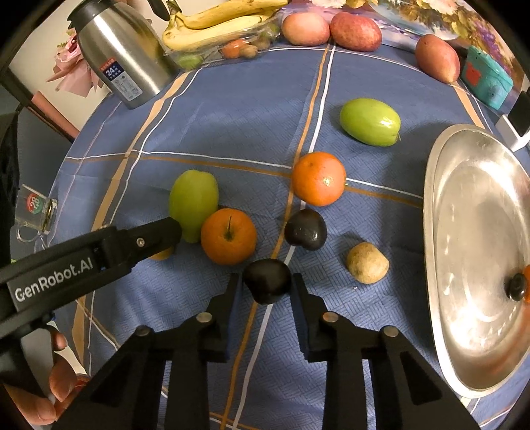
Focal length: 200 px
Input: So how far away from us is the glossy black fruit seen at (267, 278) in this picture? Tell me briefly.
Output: It's about 0.111 metres away.
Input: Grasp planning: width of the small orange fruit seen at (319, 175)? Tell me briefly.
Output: Approximately 0.034 metres.
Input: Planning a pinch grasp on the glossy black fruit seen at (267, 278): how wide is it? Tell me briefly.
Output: Roughly 0.026 metres.
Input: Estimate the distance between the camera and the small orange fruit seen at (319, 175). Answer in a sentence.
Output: The camera is 0.114 metres from the small orange fruit seen at (319, 175).
